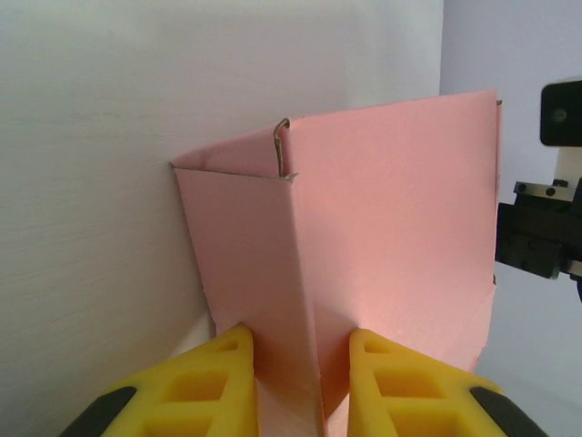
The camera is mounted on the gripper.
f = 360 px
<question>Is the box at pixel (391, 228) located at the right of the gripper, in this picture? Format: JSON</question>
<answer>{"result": true}</answer>
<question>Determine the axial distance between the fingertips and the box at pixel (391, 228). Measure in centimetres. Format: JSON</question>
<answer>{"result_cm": 2.0}</answer>
